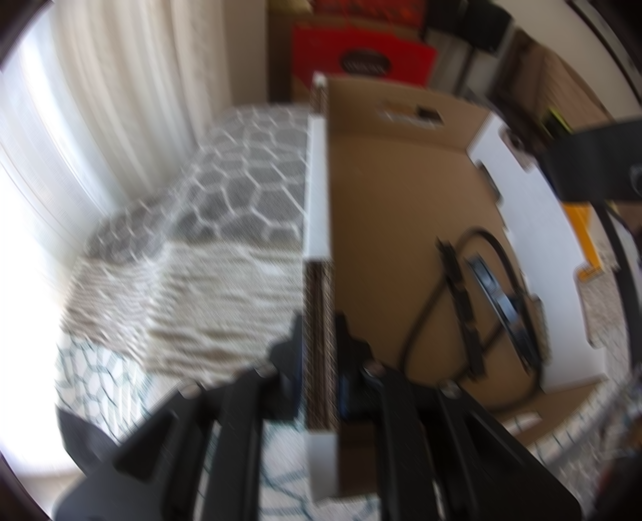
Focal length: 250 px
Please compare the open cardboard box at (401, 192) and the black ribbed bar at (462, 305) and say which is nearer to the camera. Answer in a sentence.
Of the open cardboard box at (401, 192) and the black ribbed bar at (462, 305), the shallower in depth is the black ribbed bar.
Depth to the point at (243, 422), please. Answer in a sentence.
The point at (243, 422) is at a depth of 5.4 cm.
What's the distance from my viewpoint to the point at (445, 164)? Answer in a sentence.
The estimated depth of the point at (445, 164) from the camera is 20.3 cm.
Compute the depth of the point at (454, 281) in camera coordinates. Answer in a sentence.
The image puts the point at (454, 281) at a depth of 13.4 cm.
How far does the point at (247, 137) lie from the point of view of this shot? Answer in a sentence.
Looking through the camera, the point at (247, 137) is about 20.8 cm away.
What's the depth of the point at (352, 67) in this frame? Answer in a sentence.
The z-distance from the camera to the point at (352, 67) is 42.6 cm.
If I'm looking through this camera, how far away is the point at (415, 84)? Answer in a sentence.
The depth at the point at (415, 84) is 45.3 cm.
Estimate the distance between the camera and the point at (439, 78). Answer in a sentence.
Looking through the camera, the point at (439, 78) is about 72.2 cm away.
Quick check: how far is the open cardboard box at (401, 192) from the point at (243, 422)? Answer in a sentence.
As the crow flies, the open cardboard box at (401, 192) to the point at (243, 422) is 17.9 cm.
